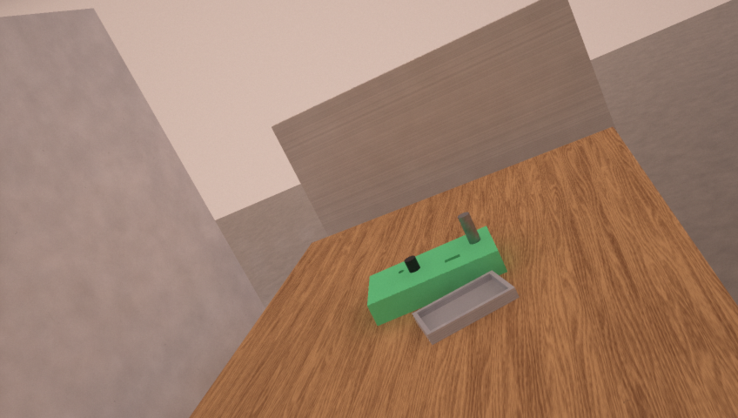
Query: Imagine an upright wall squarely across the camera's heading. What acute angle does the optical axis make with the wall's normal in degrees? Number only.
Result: 14
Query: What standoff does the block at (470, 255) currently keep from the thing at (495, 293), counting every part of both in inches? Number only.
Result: 0.3
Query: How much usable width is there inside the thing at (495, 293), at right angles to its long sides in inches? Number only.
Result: 2.2
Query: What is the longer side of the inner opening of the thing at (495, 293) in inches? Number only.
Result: 3.9
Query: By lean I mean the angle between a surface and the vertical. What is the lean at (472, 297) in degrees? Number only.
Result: 90
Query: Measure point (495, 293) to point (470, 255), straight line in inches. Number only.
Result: 2.9
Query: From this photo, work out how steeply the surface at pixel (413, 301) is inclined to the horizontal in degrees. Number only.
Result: 90
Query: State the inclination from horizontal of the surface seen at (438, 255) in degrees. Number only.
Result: 0
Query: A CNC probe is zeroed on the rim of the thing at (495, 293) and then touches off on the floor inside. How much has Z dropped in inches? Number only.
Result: 0.3
